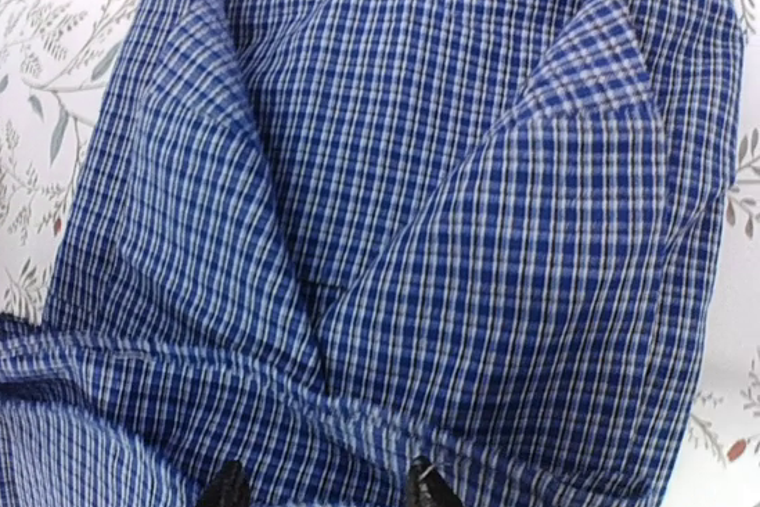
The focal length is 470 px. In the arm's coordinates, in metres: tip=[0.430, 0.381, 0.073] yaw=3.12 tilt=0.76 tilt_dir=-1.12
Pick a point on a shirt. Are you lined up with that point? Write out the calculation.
Shirt: pixel (407, 171)
Going straight down, the gripper lands at: (376, 444)
Error right in the image ≈ 0.009 m
Error up in the image ≈ 0.086 m
Image right, in the arm's axes = (cos(yaw), sin(yaw)) = (cos(3.12), sin(3.12)) = (-1.000, 0.022)
Image up, in the arm's axes = (-sin(yaw), cos(yaw)) = (-0.022, -1.000)
Move = error right × image right + error up × image up = 0.009 × (-1.000, 0.022) + 0.086 × (-0.022, -1.000) = (-0.011, -0.086) m
New position = tip + move = (0.430, 0.381) + (-0.011, -0.086) = (0.419, 0.295) m
Length of the move = √((-0.011)² + (-0.086)²) = 0.087 m
Lined up (within 0.02 m)? 0.087 ≥ 0.02, so no
